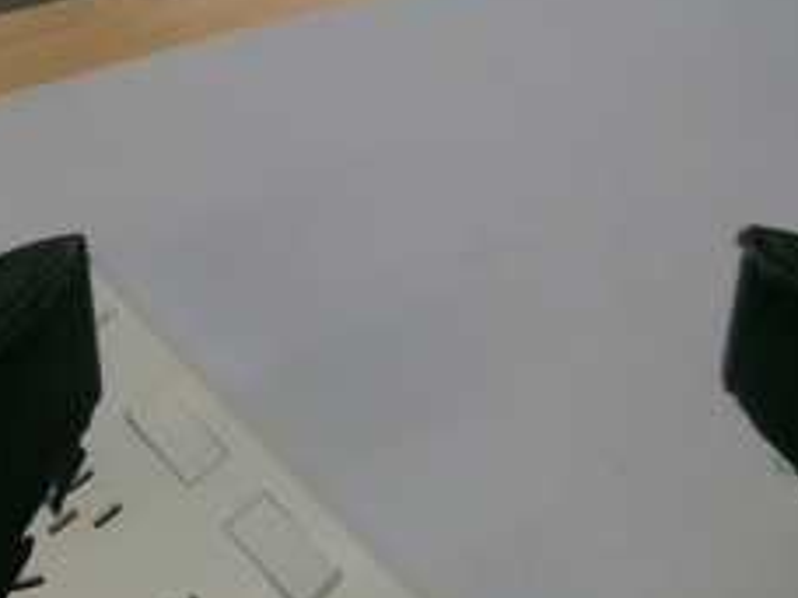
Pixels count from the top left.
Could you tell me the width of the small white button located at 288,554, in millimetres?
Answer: 13 millimetres
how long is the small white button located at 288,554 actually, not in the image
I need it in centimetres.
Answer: 3 centimetres
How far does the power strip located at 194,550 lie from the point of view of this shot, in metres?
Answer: 0.19 metres
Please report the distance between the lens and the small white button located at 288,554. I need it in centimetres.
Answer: 19 centimetres
